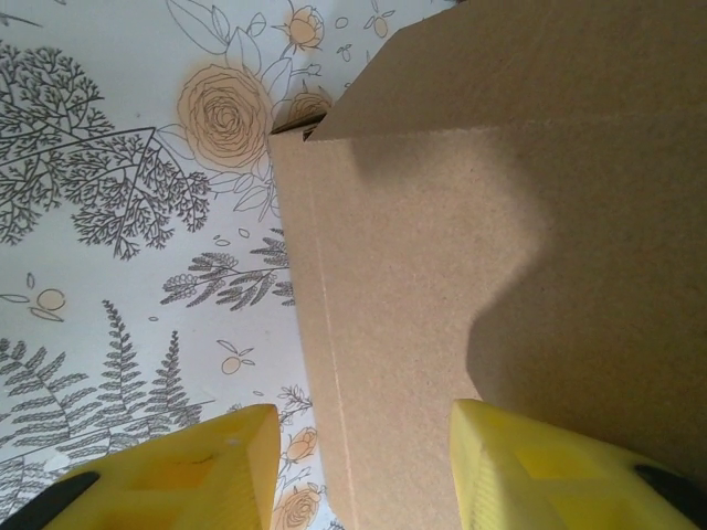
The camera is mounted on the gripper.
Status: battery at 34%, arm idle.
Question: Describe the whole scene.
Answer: Plain brown cardboard fills much of the right side, with a dark shadow falling across it. To the left is a white surface decorated with dark line-drawn leaves and pale orange flowers. Two yellow gripper fingers reach in from the bottom edge.

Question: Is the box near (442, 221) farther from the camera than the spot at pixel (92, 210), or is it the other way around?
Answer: The spot at pixel (92, 210)

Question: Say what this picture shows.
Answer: A gripper with two yellow fingers is held over a brown cardboard box on a white surface printed with flowers and leaves.

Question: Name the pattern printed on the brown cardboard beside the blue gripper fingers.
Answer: The fingers are yellow, and the cardboard is plain.

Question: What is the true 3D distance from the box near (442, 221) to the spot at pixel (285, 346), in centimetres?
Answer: Approximately 12.8cm

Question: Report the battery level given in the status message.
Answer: The battery is at 34%.

